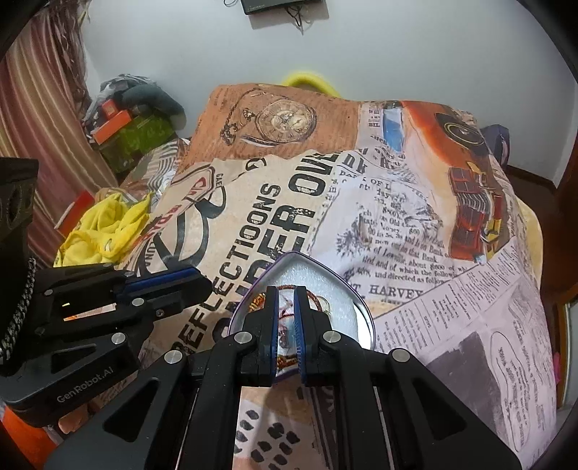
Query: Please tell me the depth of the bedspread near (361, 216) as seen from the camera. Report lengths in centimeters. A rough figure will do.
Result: The depth of the bedspread near (361, 216) is 21 cm.
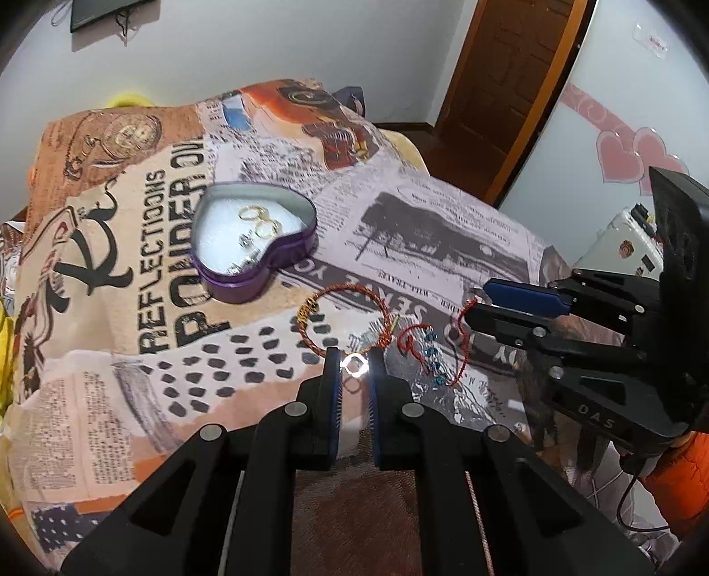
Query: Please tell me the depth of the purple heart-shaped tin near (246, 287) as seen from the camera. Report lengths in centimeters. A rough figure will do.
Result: The depth of the purple heart-shaped tin near (246, 287) is 18 cm.
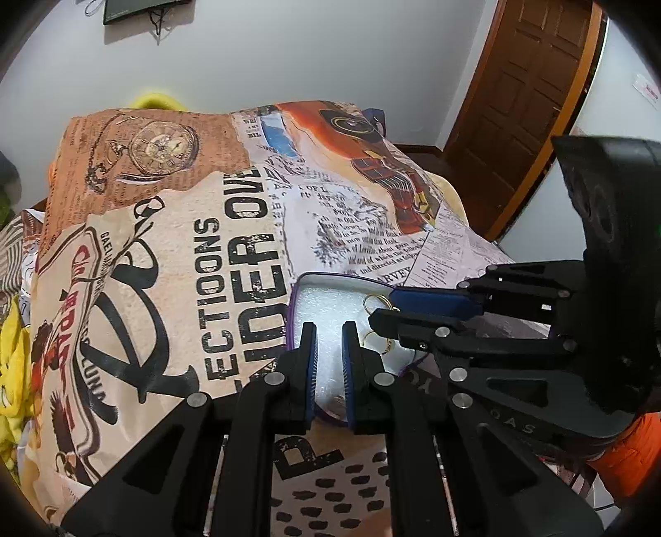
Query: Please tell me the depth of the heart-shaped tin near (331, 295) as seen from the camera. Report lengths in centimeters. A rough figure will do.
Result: The depth of the heart-shaped tin near (331, 295) is 17 cm.
